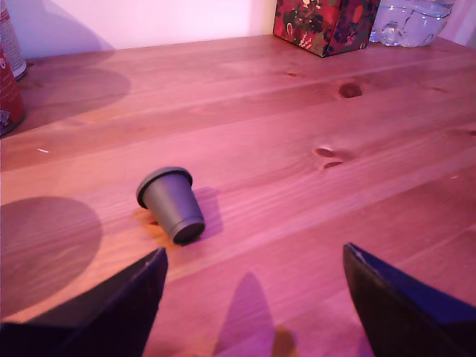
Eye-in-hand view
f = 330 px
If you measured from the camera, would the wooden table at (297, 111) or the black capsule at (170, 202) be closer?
black capsule

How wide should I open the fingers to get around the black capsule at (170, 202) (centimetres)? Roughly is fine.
3

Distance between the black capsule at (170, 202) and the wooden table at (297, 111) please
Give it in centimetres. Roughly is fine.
20

